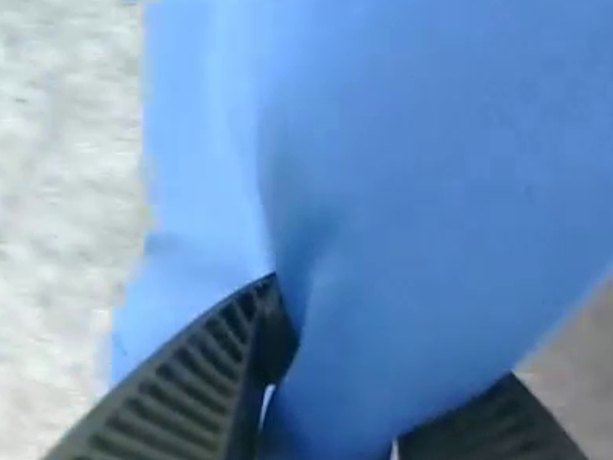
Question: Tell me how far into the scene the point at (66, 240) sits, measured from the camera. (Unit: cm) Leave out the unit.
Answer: 22.6

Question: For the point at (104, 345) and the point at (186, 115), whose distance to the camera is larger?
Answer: point at (104, 345)

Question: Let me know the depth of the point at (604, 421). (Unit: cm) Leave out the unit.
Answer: 22.6

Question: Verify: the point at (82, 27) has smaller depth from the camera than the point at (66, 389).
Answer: Yes

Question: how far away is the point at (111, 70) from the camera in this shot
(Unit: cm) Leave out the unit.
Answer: 20.8

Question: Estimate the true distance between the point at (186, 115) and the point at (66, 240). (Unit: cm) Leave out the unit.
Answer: 6.5

